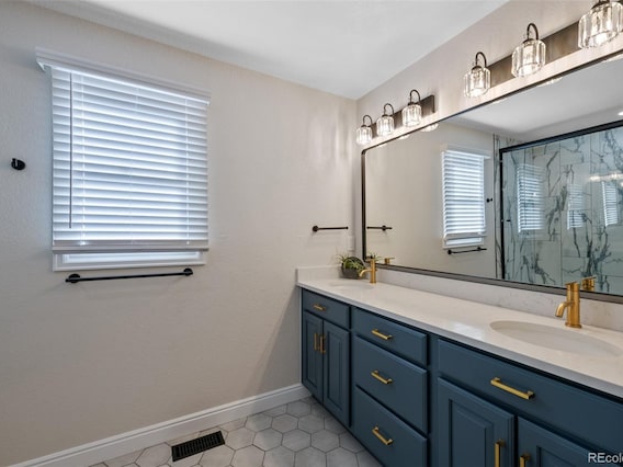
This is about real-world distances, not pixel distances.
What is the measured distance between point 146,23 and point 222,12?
1.48 ft

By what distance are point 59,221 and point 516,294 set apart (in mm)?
2316

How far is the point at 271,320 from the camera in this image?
2.14 meters

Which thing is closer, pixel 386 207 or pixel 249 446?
pixel 249 446

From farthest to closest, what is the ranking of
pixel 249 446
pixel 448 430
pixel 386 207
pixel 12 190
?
1. pixel 386 207
2. pixel 249 446
3. pixel 12 190
4. pixel 448 430

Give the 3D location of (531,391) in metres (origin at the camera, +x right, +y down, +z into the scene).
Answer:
(0.67, 0.48, 0.91)

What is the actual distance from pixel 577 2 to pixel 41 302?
2.81 meters

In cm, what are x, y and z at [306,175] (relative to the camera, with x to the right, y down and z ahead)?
(-4, -44, 229)

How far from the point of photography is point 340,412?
1.79 metres

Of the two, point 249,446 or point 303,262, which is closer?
point 249,446

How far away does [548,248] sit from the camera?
1.37 m

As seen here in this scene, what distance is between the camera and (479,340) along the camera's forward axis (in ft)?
3.43

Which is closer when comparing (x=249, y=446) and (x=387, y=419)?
(x=387, y=419)

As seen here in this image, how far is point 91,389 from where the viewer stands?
63.3 inches

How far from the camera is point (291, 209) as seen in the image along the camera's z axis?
7.29ft

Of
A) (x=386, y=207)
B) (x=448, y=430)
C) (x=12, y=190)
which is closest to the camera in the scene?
(x=448, y=430)

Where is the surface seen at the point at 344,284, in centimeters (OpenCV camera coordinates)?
(25, 38, 220)

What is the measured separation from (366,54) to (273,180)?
1.02 meters

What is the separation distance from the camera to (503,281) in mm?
1529

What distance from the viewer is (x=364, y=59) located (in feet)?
6.52

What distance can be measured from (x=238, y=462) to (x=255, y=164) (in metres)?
1.77

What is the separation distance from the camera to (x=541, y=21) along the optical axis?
1368mm

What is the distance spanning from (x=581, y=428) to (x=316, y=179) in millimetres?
1924
